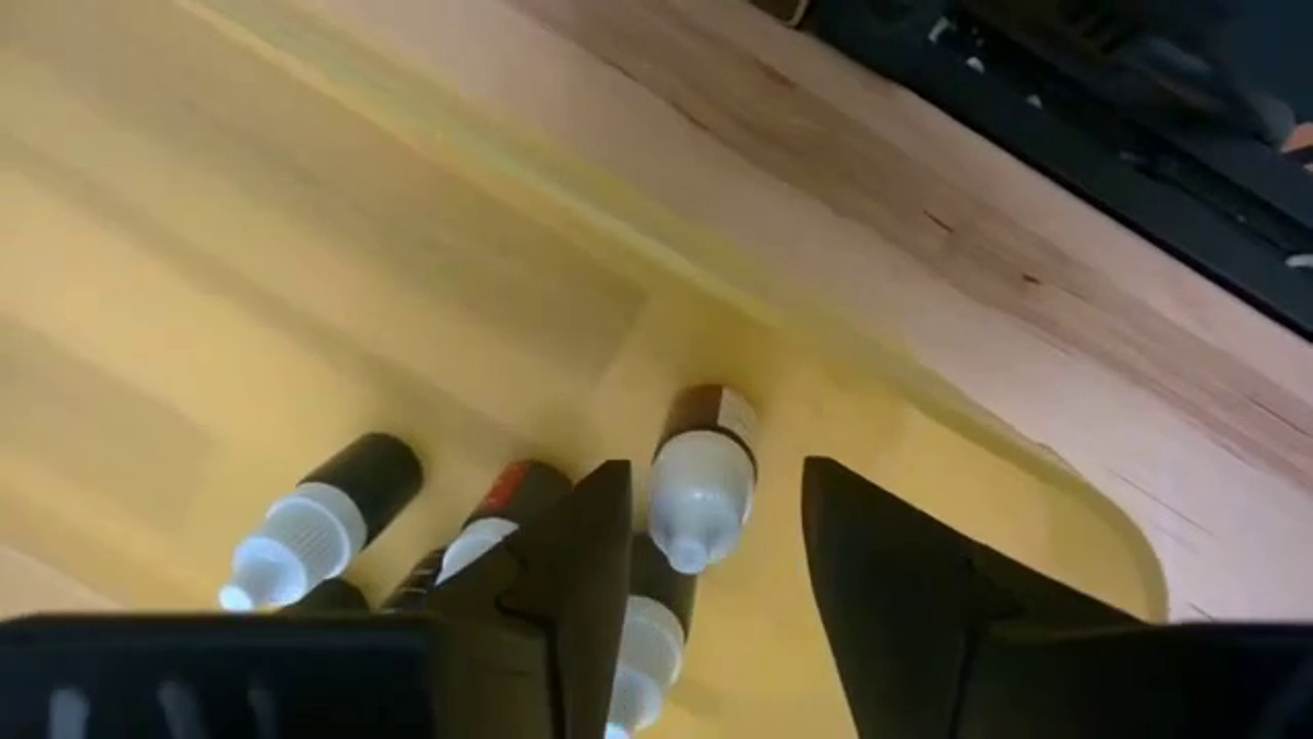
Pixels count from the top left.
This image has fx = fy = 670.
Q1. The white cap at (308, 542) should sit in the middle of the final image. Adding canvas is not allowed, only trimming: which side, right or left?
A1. right

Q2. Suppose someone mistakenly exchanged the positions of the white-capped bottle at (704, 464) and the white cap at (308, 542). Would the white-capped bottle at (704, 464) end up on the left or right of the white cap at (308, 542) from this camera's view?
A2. left

